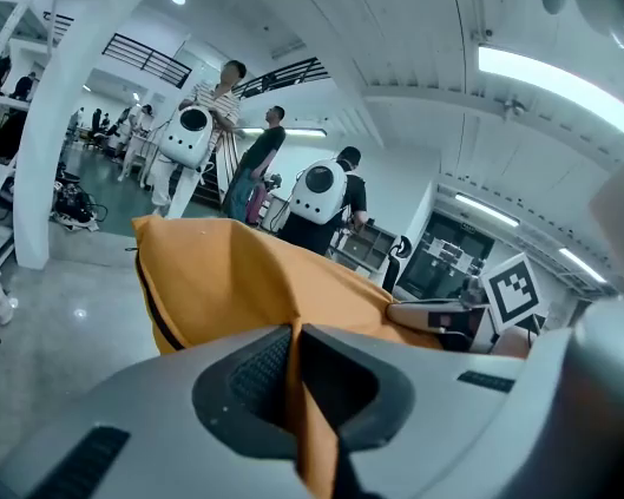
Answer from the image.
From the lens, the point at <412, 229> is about 2.804 m away.
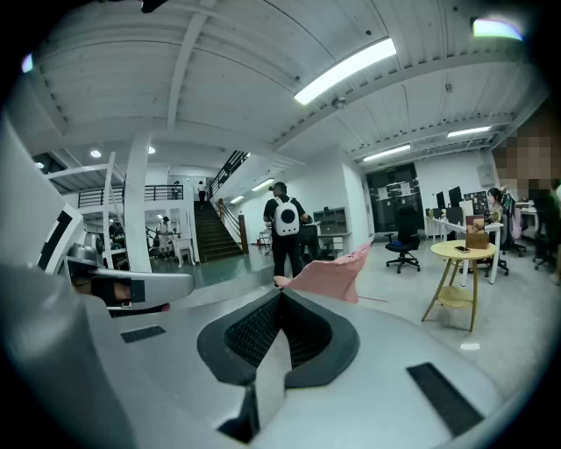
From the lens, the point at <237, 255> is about 3.856 m away.
